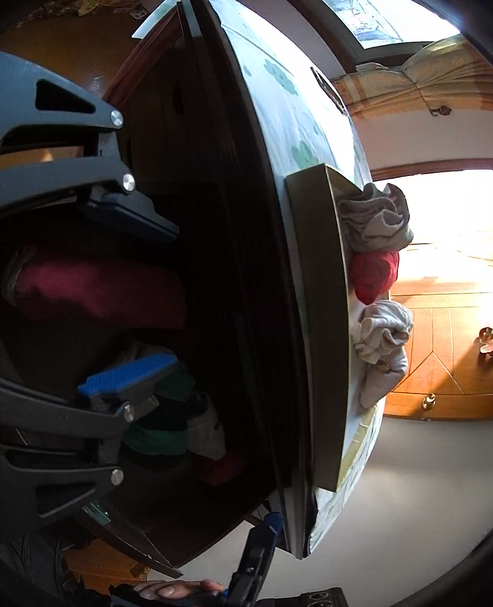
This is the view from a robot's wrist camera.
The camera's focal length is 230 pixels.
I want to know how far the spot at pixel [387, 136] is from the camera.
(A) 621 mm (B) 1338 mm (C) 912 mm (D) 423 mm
(A)
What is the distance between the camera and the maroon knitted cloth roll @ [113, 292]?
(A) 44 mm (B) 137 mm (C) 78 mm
(B)
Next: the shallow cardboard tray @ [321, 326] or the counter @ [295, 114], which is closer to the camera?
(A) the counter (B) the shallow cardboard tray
(B)
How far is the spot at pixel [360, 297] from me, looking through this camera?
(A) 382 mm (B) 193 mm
(B)
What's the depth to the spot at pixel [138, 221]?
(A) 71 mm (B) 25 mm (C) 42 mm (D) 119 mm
(A)
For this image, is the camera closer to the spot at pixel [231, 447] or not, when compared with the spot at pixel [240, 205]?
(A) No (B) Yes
(A)
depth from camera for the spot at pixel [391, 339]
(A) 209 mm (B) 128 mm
(A)
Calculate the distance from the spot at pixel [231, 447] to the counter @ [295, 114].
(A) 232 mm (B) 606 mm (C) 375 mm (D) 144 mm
(C)
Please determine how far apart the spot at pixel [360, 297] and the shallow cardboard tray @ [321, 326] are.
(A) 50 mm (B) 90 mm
(B)
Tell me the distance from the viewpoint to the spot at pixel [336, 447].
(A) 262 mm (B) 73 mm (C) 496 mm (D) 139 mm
(D)
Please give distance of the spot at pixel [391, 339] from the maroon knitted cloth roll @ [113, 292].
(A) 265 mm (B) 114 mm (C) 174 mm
(A)
